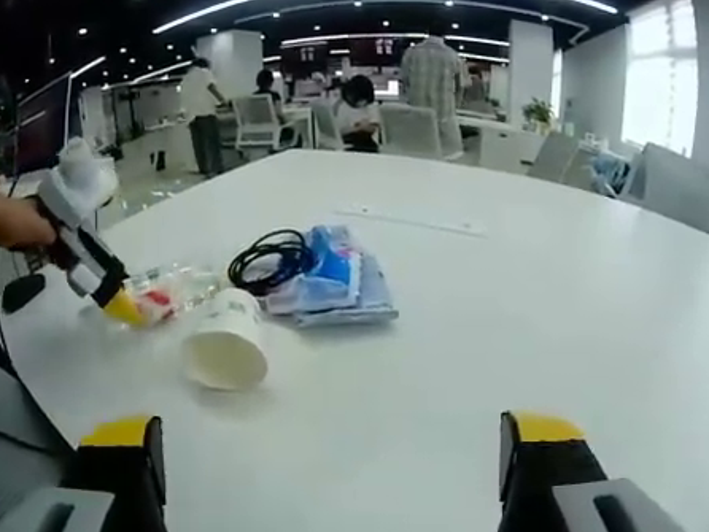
**Question:** depth of the point at (466, 451)
(in mm) Number only.
**Answer:** 218

**Question:** Depth estimate for the point at (480, 321), please. (in mm) Number only.
**Answer:** 358

**Question:** Given the point at (345, 61) and the point at (461, 232), return the one closer to the camera.
**Answer:** point at (461, 232)

**Question:** Depth to the point at (207, 245), please. (in mm) Number only.
**Answer:** 514

**Question:** please estimate depth for the point at (226, 280)
(in mm) Number only.
**Answer:** 425

